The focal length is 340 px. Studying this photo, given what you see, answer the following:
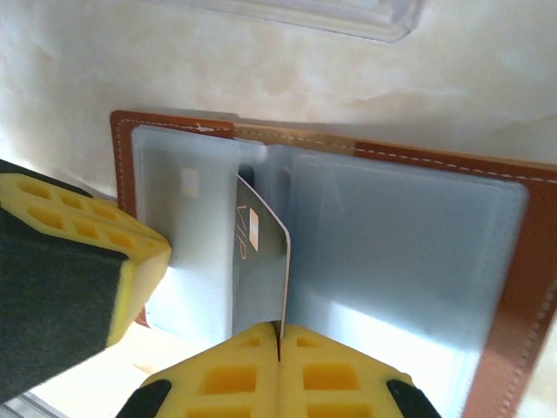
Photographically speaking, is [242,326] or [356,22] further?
[242,326]

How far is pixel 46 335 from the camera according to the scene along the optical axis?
9.6 cm

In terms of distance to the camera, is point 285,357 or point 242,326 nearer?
point 285,357

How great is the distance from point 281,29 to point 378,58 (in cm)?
3.1

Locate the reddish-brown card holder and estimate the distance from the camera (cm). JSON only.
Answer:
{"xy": [525, 287], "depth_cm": 9.1}

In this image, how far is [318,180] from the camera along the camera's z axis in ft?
0.353

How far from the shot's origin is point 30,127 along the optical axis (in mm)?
167

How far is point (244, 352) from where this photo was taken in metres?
0.074

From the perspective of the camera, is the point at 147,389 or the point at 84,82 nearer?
the point at 147,389

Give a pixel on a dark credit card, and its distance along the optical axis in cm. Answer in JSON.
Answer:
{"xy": [258, 262], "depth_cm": 10.9}

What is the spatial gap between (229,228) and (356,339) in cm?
5.8

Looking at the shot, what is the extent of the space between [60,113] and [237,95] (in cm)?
9.4

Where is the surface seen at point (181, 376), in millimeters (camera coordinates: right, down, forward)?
(-18, 31, 65)

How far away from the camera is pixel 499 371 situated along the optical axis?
10.1 centimetres

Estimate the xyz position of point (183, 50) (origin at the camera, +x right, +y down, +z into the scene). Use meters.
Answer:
(-0.034, -0.058, 0.121)

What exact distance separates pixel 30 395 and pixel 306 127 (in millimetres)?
300

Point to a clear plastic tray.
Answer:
(331, 14)

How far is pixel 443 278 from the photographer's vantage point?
9.9 cm

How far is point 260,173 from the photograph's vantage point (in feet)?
0.370

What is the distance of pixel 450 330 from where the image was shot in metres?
0.103
